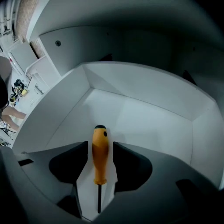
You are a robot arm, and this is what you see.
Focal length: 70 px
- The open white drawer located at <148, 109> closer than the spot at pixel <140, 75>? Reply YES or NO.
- NO
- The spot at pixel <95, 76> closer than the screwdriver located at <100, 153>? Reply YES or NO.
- NO
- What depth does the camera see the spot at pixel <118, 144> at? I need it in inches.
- 3.3 in
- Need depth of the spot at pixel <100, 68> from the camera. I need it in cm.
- 12.5 cm
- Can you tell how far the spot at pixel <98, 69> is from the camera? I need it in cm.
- 12.8 cm
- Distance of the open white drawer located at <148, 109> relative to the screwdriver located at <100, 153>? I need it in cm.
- 12.9 cm
